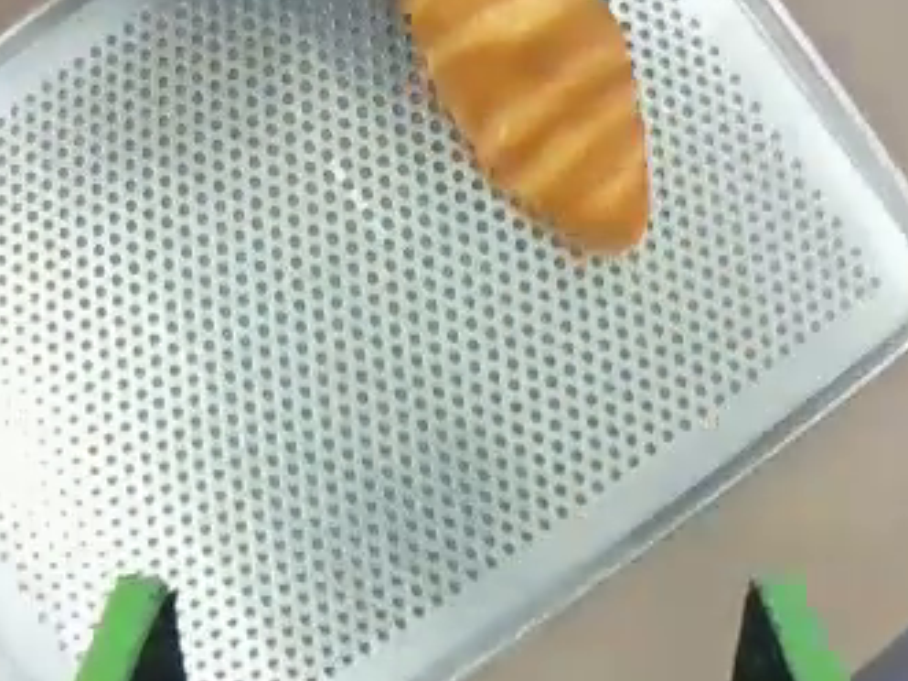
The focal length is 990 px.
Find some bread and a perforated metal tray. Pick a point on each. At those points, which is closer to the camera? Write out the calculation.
Bread: at (525, 53), depth ~ 32.3 cm
Perforated metal tray: at (176, 300), depth ~ 36.5 cm
Compare the depths: 32.3 < 36.5
Closer to the camera: bread
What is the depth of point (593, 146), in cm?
33.4
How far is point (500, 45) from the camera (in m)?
0.324
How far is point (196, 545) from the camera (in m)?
0.357
